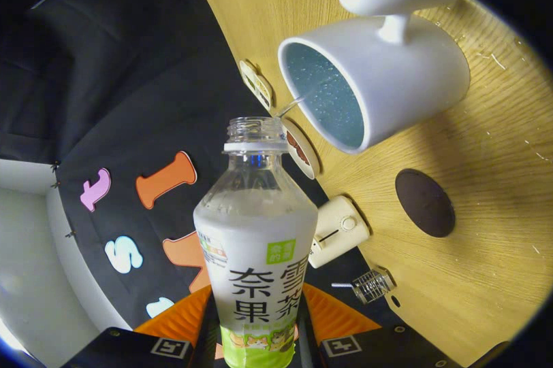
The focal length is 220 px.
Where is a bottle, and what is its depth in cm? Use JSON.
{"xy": [256, 214], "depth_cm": 8.4}
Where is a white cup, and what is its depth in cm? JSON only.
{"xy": [389, 59], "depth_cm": 6.5}
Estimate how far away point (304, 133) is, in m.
0.499
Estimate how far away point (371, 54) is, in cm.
6.5
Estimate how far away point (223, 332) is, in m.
0.113
